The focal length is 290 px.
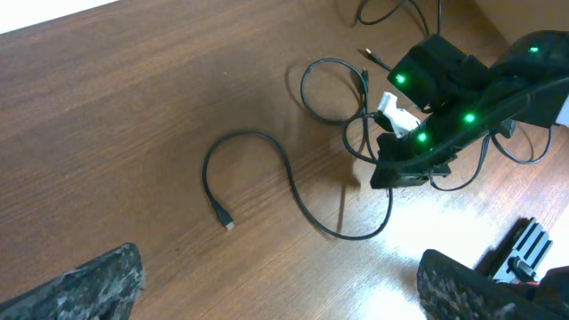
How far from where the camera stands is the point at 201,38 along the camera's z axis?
49.4cm

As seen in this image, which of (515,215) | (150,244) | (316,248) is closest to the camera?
(150,244)

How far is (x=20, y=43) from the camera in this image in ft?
1.344

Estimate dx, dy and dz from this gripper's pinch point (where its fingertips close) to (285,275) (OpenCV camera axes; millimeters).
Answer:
(2, 134, 326)

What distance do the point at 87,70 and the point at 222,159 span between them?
23.9 cm

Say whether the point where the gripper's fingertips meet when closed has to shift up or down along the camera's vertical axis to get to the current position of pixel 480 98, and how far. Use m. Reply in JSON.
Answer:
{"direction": "up", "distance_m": 0.094}

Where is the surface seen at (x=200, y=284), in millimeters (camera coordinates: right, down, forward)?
(-114, 166, 386)

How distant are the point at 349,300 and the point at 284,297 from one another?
105 mm

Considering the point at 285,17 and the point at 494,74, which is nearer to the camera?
the point at 494,74

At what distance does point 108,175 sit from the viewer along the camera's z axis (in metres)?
0.393

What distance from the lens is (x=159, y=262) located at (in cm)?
38.0

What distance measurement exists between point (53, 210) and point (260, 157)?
0.281 meters

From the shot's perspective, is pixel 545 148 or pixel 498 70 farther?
pixel 545 148

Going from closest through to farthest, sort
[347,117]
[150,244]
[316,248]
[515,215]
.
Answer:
1. [150,244]
2. [316,248]
3. [347,117]
4. [515,215]

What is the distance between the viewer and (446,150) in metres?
0.343

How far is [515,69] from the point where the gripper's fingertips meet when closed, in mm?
275

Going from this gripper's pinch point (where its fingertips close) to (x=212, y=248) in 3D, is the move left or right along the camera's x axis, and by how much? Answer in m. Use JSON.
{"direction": "left", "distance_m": 0.100}

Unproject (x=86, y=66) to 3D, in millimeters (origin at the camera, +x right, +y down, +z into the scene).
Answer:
(-296, -141, 427)

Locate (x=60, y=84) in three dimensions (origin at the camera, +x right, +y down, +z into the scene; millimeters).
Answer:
(-321, -108, 409)

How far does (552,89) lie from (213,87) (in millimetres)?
419

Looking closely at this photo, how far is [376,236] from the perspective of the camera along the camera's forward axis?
481 millimetres

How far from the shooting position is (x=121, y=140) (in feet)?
1.349

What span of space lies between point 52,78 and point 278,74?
34.1 cm

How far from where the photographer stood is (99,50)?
0.439 metres

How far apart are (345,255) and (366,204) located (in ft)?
0.313

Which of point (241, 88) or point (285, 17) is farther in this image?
point (285, 17)

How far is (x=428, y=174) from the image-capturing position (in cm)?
38.8
